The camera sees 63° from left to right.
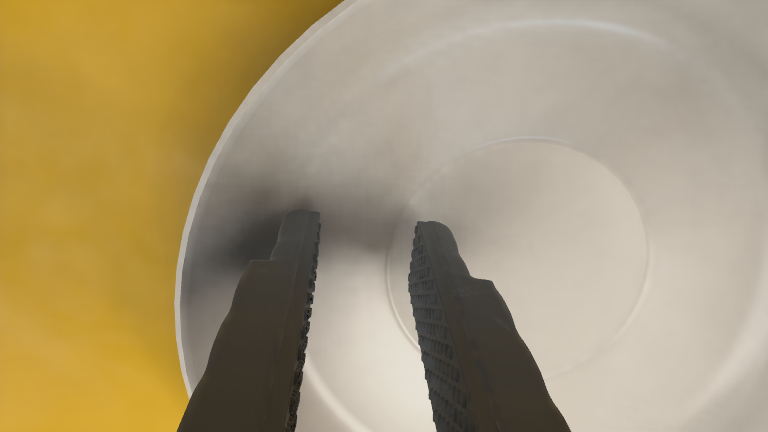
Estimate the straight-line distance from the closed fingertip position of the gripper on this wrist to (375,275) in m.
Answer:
0.02

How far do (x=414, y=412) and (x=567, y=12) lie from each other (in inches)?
5.92

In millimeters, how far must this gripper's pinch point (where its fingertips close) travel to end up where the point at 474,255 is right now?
42

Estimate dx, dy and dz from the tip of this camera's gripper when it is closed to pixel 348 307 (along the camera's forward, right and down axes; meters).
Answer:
(0.016, -0.006, 0.022)

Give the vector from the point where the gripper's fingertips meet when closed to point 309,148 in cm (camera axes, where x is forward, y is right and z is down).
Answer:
(-1.2, -1.7, -3.2)

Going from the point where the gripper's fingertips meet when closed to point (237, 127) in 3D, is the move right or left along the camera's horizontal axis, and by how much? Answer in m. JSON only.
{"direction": "left", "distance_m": 0.031}

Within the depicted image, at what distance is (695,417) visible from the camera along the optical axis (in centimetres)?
23.5

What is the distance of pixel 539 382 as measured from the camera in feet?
0.39

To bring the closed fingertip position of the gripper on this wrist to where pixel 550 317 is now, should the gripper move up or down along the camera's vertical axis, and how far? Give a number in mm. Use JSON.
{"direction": "down", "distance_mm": 27}

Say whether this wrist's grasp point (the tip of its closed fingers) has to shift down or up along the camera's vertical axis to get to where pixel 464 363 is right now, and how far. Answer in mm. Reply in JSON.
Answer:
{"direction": "down", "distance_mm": 18}

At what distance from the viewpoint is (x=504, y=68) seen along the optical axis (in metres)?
0.20

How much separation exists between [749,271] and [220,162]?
0.18 m

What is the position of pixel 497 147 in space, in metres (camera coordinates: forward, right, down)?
(0.213, 0.039, -0.023)

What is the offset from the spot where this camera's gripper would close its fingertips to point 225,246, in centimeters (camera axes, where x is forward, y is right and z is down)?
(-2.5, -4.0, -0.2)

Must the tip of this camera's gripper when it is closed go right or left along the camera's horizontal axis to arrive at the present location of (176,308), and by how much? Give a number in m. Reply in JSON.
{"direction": "left", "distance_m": 0.051}

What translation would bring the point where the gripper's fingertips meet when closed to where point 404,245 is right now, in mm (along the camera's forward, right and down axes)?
(15, 14, -1)

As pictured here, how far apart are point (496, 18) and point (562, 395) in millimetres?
144

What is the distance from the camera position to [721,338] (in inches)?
9.01

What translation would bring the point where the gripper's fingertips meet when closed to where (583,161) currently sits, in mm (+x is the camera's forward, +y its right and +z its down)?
(8, 75, -30)

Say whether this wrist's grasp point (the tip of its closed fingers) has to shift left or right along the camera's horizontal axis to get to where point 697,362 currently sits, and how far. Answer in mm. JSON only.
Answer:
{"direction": "right", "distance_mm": 123}
